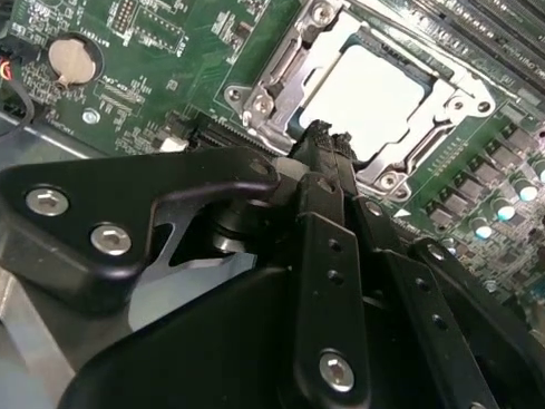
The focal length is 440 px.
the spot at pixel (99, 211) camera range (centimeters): 7.5
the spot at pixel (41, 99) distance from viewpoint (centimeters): 20.6
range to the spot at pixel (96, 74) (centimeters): 19.3
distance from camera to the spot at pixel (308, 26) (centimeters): 17.0
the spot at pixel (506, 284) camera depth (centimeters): 24.6
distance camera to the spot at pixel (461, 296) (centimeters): 10.2
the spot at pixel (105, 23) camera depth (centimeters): 18.2
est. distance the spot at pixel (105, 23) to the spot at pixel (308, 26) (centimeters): 8.4
